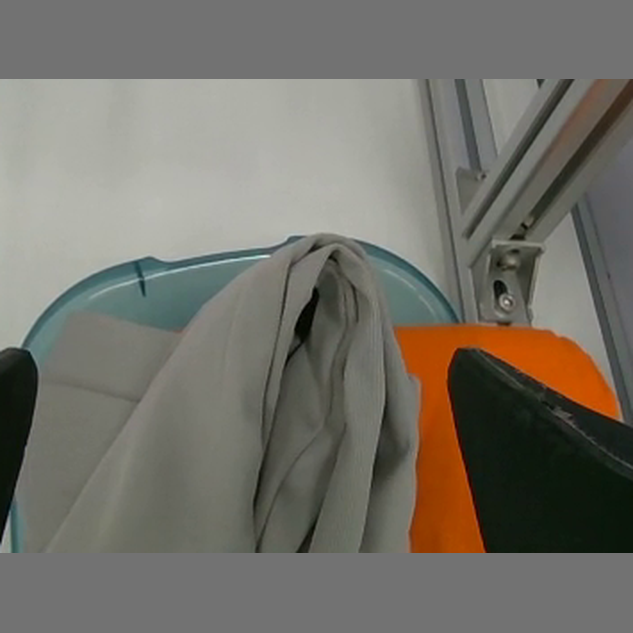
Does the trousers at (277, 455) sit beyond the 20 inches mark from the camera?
no
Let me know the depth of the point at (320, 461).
10.0 inches
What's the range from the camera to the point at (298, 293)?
9.8 inches
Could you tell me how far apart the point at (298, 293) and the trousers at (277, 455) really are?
2.3 inches
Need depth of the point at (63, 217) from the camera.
19.5 inches
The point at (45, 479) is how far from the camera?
11.8 inches
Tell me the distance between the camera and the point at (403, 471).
10.0 inches
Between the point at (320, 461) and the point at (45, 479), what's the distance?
5.1 inches
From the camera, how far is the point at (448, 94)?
22.0 inches
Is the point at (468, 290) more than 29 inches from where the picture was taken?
no
